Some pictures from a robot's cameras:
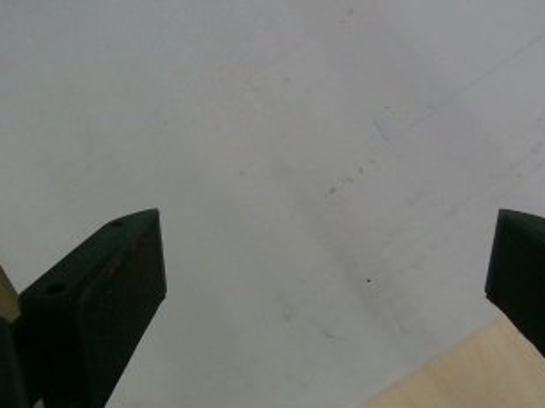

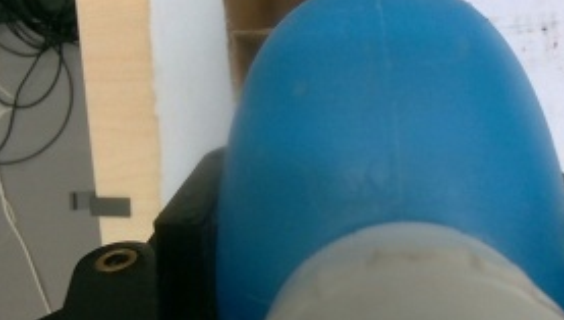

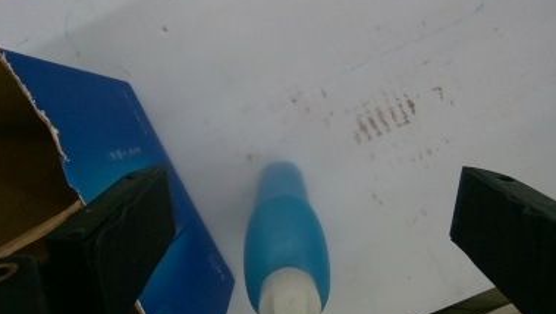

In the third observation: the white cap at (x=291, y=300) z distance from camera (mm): 160
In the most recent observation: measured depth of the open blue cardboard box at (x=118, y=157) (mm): 238
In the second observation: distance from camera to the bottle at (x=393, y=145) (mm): 70
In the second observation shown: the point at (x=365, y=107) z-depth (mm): 73
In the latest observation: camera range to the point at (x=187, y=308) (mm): 239
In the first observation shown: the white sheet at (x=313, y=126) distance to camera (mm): 237
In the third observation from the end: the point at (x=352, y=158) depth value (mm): 234
